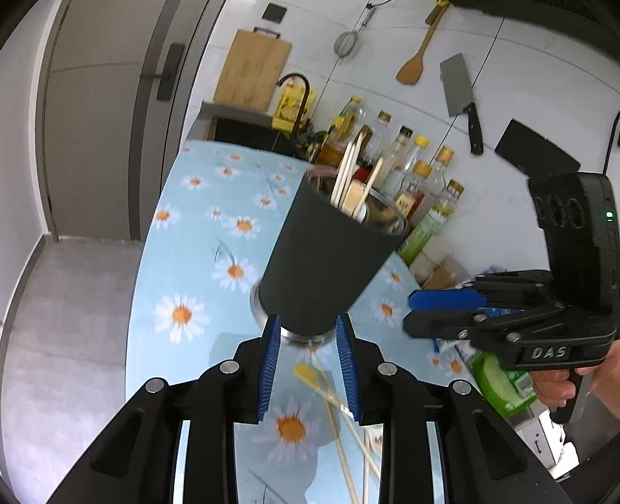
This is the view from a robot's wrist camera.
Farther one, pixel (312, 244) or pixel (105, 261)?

Pixel (105, 261).

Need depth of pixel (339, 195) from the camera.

25.1 cm.

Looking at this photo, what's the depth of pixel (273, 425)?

18.6 cm.

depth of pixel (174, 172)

44.5 cm.

